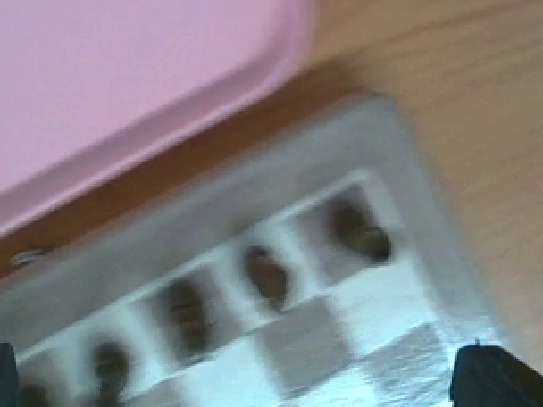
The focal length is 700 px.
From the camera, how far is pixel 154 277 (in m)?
0.24

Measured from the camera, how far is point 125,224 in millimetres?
240

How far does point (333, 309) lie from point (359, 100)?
0.08 m

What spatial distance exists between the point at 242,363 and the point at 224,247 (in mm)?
42

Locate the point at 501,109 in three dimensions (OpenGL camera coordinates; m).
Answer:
(0.093, 0.038, -0.286)

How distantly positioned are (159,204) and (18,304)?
58 mm

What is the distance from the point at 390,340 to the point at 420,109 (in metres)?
0.09

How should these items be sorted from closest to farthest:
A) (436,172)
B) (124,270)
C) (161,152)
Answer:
1. (124,270)
2. (161,152)
3. (436,172)

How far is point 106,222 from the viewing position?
0.26 m

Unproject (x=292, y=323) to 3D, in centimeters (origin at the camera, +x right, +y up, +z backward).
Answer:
(0.7, -4.2, -25.5)

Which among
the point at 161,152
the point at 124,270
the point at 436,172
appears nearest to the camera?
the point at 124,270

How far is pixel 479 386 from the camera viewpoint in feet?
0.29

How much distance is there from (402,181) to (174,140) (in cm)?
8.4

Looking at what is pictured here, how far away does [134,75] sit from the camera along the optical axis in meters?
0.25

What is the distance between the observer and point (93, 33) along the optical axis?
249mm

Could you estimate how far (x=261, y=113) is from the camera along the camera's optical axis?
26.8 centimetres

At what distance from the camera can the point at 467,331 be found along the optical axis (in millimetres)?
268

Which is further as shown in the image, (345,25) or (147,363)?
(345,25)

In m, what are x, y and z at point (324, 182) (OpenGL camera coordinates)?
(0.018, 0.008, -0.251)

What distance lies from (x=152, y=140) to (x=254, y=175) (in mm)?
39

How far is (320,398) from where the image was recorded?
0.26 m

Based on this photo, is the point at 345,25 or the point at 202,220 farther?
the point at 345,25
